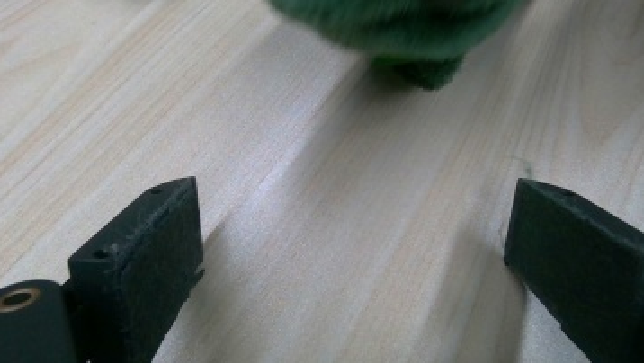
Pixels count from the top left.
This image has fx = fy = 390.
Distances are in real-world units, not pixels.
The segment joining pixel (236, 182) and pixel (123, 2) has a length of 4 in.
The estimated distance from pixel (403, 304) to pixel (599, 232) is 2 in.
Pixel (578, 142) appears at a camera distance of 5 in.
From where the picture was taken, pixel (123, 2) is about 6 in away.
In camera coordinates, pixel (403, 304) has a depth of 4 in.
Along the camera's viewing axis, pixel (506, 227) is 4 in out.
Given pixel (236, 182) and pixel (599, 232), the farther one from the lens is pixel (236, 182).
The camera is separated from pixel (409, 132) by 5 in.
